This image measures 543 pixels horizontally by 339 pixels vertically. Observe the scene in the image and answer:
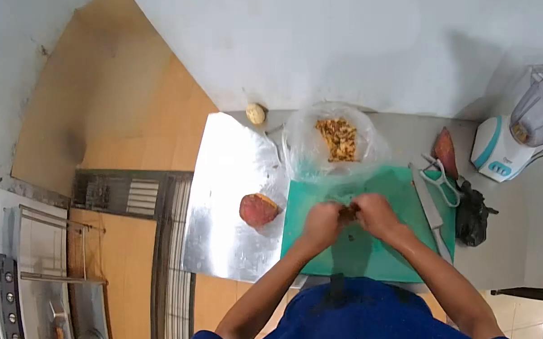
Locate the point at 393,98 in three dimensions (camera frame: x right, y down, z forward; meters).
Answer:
(0.321, -0.197, 0.675)

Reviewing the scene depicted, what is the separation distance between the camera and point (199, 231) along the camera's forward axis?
76.9 cm

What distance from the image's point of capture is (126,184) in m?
2.07

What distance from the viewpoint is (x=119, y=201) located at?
2058mm

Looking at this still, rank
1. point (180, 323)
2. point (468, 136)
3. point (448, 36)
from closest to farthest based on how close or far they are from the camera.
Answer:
point (448, 36) < point (468, 136) < point (180, 323)

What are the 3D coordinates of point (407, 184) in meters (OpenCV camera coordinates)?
(0.352, 0.037, 0.660)

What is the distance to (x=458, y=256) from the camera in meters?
0.70

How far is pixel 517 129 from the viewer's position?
46.9 centimetres

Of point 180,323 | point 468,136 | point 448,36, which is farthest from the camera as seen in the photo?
point 180,323

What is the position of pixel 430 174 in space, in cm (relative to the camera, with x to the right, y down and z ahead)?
(41.8, 0.9, 64.9)

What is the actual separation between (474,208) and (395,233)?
260 mm

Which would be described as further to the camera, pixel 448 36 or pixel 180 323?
pixel 180 323

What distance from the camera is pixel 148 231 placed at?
171.8cm

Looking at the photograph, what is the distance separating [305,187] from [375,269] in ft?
0.90

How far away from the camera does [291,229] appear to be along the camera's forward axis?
0.69 meters

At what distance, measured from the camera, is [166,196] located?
70.27 inches

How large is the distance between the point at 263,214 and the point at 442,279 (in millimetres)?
437

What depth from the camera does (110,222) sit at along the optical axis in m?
1.93

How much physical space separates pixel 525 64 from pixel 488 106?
0.22m

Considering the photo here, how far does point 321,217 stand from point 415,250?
0.658ft

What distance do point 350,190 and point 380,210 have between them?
163mm

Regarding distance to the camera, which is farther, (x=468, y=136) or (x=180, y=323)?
(x=180, y=323)
